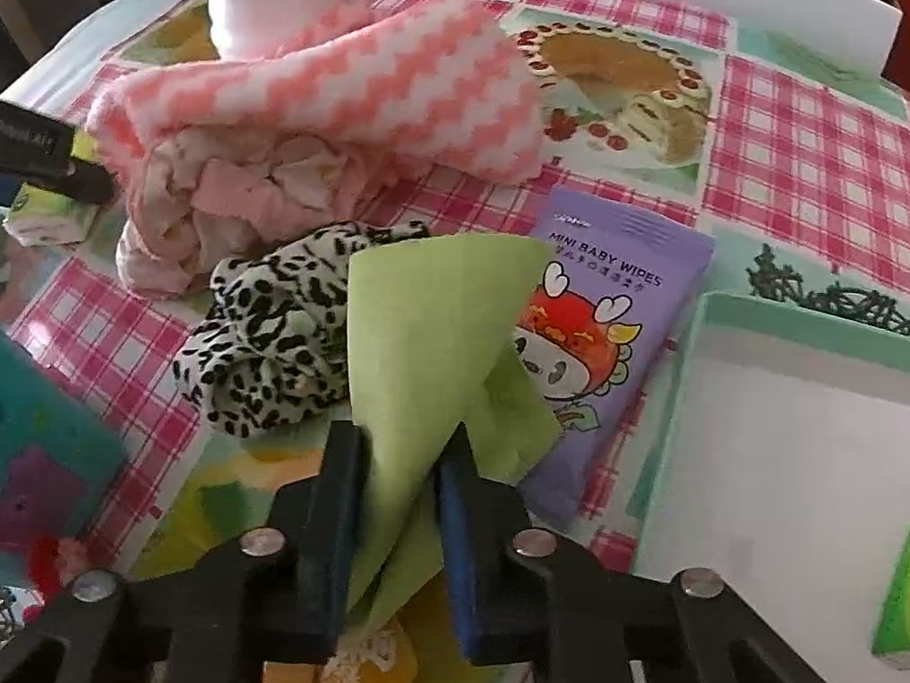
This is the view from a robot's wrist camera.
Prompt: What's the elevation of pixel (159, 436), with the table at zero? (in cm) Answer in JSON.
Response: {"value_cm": 0.0}

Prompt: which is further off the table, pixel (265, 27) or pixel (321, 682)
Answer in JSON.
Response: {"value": "pixel (265, 27)"}

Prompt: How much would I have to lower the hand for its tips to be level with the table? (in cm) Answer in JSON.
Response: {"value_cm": 2.4}

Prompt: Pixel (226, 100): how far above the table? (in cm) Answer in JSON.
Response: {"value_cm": 6.6}

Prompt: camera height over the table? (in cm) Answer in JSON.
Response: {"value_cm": 15.0}

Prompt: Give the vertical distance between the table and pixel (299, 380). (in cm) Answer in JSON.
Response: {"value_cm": 2.1}

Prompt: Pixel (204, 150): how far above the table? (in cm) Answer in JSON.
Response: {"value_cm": 5.2}

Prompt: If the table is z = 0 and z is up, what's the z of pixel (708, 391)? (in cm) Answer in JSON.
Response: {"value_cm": 0.0}

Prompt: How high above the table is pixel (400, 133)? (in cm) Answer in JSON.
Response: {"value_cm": 3.8}

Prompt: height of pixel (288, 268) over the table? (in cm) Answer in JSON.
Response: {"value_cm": 3.9}

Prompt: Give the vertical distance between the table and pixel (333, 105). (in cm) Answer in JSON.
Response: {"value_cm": 5.5}

